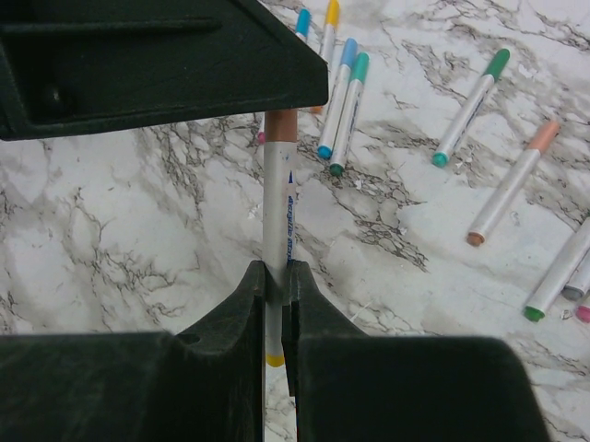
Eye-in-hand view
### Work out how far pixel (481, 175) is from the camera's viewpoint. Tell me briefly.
Roughly 302 millimeters from the viewpoint.

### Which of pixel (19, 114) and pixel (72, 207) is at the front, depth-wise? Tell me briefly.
Going with pixel (19, 114).

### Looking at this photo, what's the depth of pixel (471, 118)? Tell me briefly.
310 millimeters.

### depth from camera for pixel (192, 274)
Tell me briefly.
322 millimeters.

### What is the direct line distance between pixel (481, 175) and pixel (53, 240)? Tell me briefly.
Close to 403 millimeters.

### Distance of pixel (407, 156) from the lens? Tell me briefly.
Estimated at 317 millimeters.

